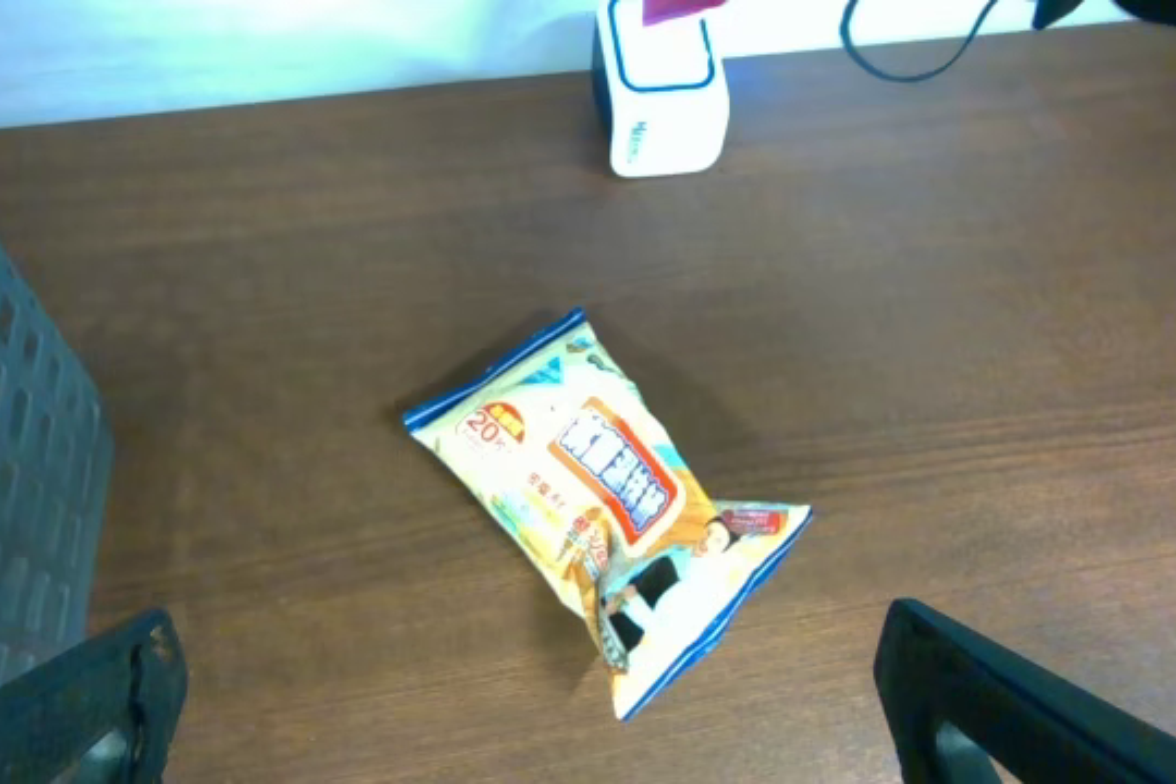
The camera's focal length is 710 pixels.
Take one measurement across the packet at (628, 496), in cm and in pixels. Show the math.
Physical span ~ 19.6 cm
Edges: (519, 347), (724, 626)
Span in pixels = sqrt((724 - 519)**2 + (626 - 347)**2) = 346 px
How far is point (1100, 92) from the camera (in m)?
0.64
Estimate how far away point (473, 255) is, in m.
0.52
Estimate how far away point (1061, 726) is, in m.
0.07
